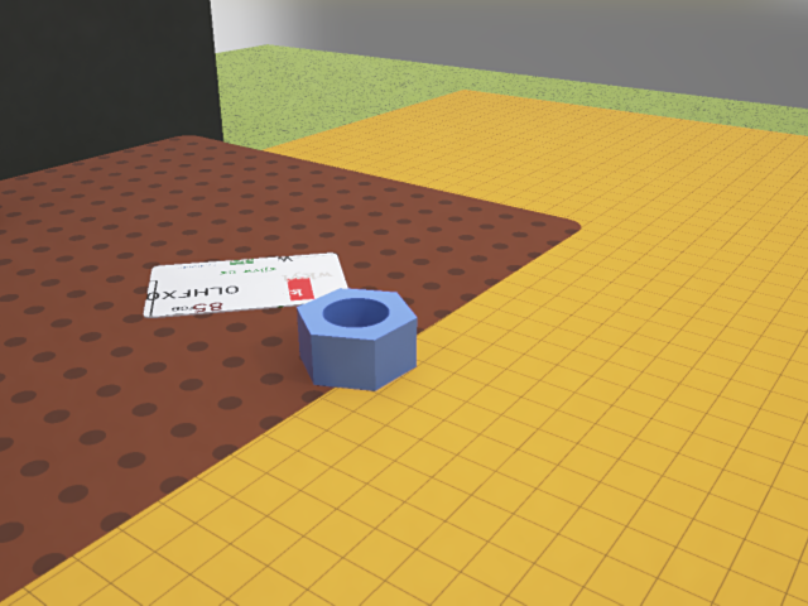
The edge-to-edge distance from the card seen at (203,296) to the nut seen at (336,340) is 0.030 m.
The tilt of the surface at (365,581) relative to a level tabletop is 0°.
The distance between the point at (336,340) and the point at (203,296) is 0.099 m.
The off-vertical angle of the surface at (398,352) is 0°.
